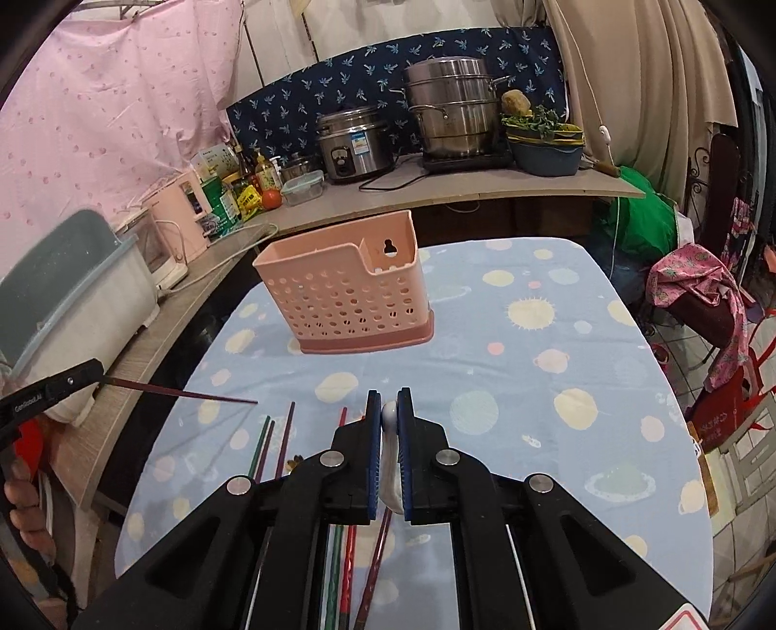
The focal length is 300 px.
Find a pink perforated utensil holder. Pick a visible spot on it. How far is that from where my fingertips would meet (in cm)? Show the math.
Where the fingertips would meet: pixel (392, 408), depth: about 12.9 cm
Pink perforated utensil holder: pixel (346, 292), depth: about 32.7 cm
Forward = object depth - fingertip depth = 32.7 - 12.9 = 19.8 cm
Right of the fingertips: about -4.9 cm
Down from the fingertips: about -7.2 cm
Total distance = sqrt(forward^2 + right^2 + down^2) = sqrt(19.8^2 + (-4.9)^2 + (-7.2)^2) = 21.6 cm
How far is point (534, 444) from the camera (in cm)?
23.2
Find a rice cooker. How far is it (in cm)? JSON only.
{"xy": [353, 142], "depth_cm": 84.3}
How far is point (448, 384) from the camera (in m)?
0.308
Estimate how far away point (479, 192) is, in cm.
64.6
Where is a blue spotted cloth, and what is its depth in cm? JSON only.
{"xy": [557, 349], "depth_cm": 30.1}
